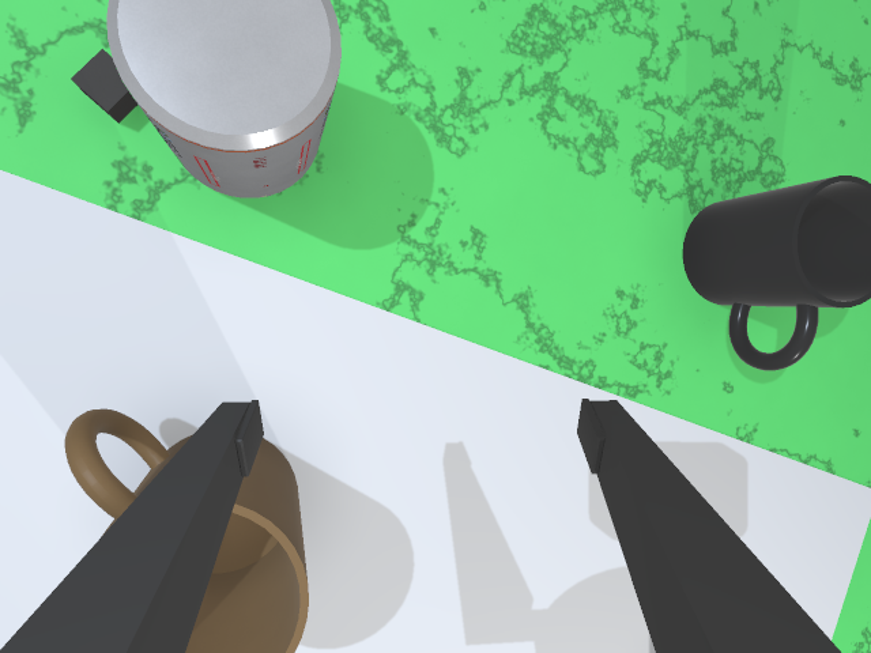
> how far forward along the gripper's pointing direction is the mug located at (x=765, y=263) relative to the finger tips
I'd say 169 millimetres.
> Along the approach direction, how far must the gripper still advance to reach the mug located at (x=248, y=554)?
It's 102 millimetres.
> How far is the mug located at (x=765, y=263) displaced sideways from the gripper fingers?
177 millimetres right, approximately.
